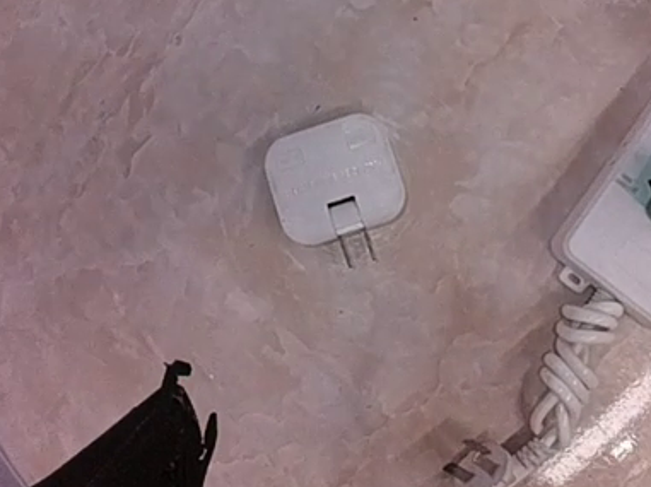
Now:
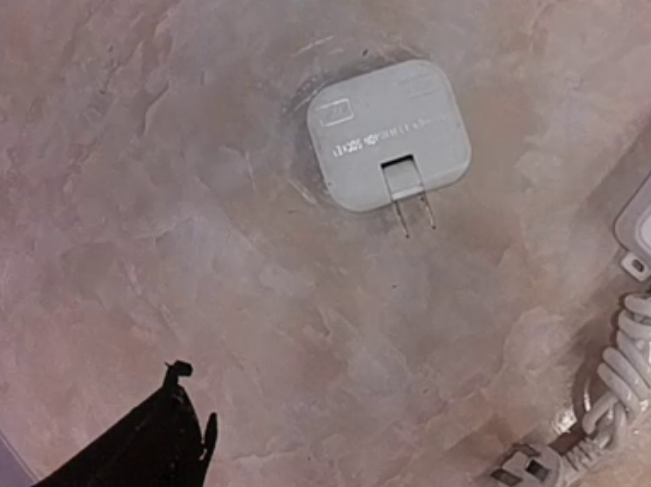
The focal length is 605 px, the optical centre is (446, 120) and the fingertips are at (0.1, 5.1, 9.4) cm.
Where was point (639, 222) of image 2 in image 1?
[567, 239]
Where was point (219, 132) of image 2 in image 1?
[193, 176]
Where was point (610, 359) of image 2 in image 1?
[551, 363]
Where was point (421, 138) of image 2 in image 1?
[362, 182]
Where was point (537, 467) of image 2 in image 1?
[487, 462]
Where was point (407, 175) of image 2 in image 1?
[350, 214]
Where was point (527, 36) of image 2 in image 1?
[459, 92]
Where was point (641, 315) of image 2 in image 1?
[578, 321]
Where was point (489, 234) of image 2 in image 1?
[425, 267]
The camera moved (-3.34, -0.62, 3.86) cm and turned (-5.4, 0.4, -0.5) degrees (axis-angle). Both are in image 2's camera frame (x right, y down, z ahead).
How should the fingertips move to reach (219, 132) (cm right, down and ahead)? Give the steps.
Same point in image 1: (193, 176)
Lens distortion: too large to triangulate
Estimated depth ≈ 27.0 cm
Right of the camera ≈ -10.6 cm
Down from the camera ≈ 0.5 cm
From the fingertips = (right, down, depth) - fingertips = (-10.6, 0.5, 27.0) - (0.1, 5.1, 9.4) = (-10.7, -4.6, 17.6) cm
Between the fingers? no
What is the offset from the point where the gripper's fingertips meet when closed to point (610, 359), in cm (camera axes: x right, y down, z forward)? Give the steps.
Same point in image 1: (551, 363)
Lens distortion: too large to triangulate
Estimated depth ≈ 25.6 cm
Right of the camera ≈ 7.6 cm
Down from the camera ≈ 11.0 cm
From the fingertips = (right, down, depth) - fingertips = (7.6, 11.0, 25.6) - (0.1, 5.1, 9.4) = (7.5, 5.9, 16.2) cm
Between the fingers? no
